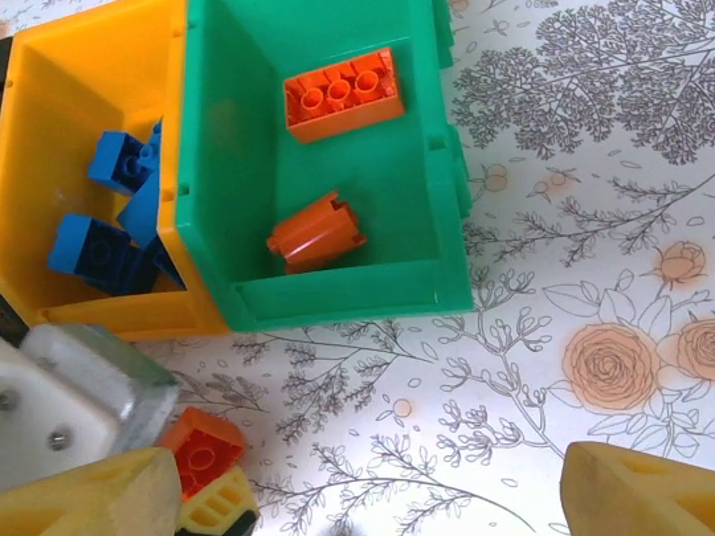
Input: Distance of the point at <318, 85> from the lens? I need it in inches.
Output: Approx. 11.4 in.
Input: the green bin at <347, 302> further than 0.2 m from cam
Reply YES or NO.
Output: YES.
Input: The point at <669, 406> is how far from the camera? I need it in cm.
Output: Approx. 21.6 cm.
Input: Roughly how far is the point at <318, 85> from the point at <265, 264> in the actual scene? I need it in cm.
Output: Approx. 10.4 cm.
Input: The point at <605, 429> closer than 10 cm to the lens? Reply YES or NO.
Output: NO.
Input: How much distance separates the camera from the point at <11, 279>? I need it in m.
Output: Approx. 0.269 m.
